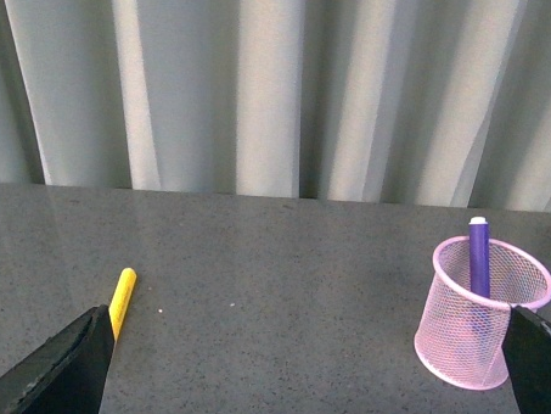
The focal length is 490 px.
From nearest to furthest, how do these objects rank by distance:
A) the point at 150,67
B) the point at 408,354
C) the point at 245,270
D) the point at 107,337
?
the point at 107,337 → the point at 408,354 → the point at 245,270 → the point at 150,67

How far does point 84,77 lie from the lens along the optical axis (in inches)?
23.87

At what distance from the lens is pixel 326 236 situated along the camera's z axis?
1.951ft

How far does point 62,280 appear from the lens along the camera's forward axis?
487mm

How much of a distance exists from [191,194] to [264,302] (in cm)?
24.8

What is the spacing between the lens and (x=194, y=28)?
57.2cm

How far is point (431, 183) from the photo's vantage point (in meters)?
0.68

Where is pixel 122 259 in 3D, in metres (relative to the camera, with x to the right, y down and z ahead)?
(-0.168, 0.058, 0.525)

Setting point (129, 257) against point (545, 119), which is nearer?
point (129, 257)

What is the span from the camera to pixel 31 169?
68.8 centimetres

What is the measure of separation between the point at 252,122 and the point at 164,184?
0.15 metres

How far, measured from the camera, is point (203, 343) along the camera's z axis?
1.385 ft

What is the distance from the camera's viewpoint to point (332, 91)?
24.48 inches

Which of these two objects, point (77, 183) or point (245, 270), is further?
point (77, 183)

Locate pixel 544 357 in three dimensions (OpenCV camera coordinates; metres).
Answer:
(0.048, 0.027, 0.088)

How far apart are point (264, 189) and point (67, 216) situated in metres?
0.26

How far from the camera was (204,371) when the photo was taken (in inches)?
15.54

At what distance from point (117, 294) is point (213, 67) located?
30.8cm

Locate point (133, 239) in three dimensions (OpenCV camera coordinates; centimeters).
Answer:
(-16.7, 3.8, 56.4)

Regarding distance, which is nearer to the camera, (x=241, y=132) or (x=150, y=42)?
(x=150, y=42)

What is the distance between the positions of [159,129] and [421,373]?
1.354ft

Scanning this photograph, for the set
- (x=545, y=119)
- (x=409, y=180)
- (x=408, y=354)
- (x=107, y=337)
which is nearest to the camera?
(x=107, y=337)

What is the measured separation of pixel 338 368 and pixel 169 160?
0.36m
